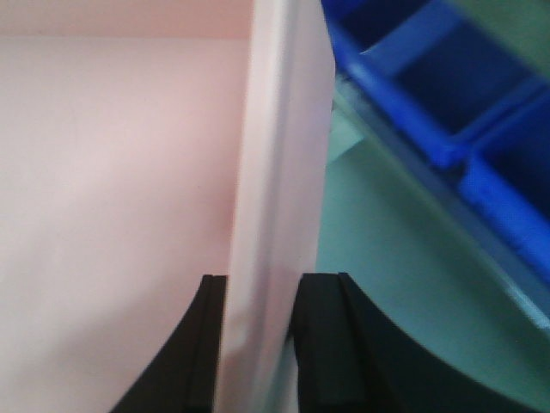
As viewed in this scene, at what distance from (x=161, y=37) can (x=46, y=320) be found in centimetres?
14.0

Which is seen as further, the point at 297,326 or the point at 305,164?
the point at 305,164

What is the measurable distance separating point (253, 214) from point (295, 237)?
0.127 feet

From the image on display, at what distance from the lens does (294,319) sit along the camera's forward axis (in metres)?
0.100

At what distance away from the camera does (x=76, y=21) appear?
0.208 m

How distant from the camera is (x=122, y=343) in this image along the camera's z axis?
174mm

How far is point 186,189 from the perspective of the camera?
0.190 metres

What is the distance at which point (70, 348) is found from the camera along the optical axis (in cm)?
17.6

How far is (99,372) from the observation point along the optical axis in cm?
17.1

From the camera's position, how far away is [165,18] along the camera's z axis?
201mm

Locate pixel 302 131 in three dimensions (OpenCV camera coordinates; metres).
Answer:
(0.008, -0.017, 0.118)

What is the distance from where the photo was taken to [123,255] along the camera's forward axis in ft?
0.609

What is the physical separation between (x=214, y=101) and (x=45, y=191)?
0.284 feet

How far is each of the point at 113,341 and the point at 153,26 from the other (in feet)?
0.473

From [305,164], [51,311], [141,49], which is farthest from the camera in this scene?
[141,49]

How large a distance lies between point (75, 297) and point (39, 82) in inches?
4.02

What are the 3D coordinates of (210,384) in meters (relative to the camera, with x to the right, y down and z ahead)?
(-0.011, 0.032, 0.071)

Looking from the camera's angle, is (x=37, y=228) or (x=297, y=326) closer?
(x=297, y=326)

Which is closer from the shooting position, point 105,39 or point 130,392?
point 130,392

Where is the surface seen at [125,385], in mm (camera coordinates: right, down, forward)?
(-58, 76, 167)

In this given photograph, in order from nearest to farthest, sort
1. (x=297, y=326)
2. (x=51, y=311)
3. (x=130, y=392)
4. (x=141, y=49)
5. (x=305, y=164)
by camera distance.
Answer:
(x=130, y=392) < (x=297, y=326) < (x=305, y=164) < (x=51, y=311) < (x=141, y=49)

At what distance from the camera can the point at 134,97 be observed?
19.6 centimetres

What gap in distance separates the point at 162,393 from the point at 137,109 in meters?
0.150
